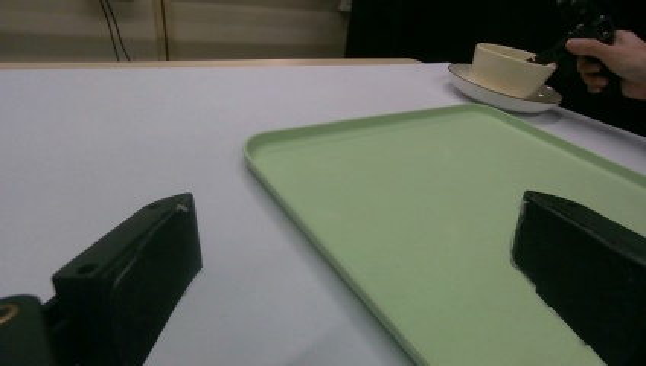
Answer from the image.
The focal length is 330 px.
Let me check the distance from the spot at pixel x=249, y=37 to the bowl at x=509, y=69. 55.0 inches
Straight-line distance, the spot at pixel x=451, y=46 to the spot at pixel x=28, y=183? 44.4 inches
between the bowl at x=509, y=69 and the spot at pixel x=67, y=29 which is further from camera the spot at pixel x=67, y=29
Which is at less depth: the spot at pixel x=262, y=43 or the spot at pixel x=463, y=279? the spot at pixel x=463, y=279
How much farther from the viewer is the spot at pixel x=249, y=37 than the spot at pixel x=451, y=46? 21.6 inches
